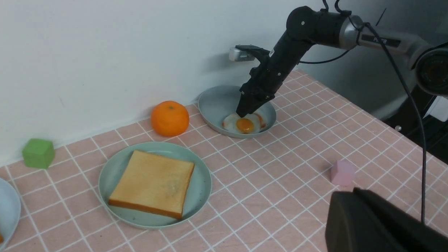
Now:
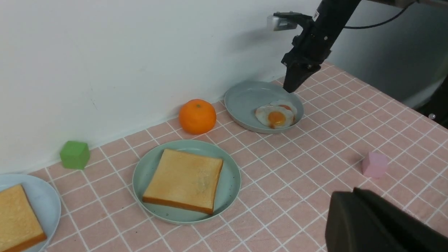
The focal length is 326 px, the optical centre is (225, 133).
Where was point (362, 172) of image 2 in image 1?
[330, 179]
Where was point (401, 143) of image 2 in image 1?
[368, 153]
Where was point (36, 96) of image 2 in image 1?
out of view
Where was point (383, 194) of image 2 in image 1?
hidden
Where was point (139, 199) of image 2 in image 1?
[105, 202]
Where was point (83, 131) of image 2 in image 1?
[48, 129]
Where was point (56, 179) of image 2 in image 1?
[17, 178]
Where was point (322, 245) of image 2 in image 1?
[290, 251]
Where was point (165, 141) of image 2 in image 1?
[135, 142]
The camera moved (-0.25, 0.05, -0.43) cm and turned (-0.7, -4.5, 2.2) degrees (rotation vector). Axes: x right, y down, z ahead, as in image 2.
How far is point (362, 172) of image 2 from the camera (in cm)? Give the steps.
Match in image 1: (330, 179)
Lens distortion: small
Corrected for the turn = (330, 179) rotated by (0.7, 4.5, -2.2) degrees = (361, 172)
Shift in x = 361 - 362 = -1 px, too small to triangulate
Depth by eye ≈ 65.6 cm
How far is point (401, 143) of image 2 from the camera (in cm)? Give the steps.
Match in image 1: (368, 153)
Lens distortion: small
Corrected for the turn = (368, 153) rotated by (0.7, 4.5, -2.2) degrees = (400, 143)
Shift in x = 400 - 401 = -1 px, too small to triangulate
Depth by eye ≈ 73.7 cm
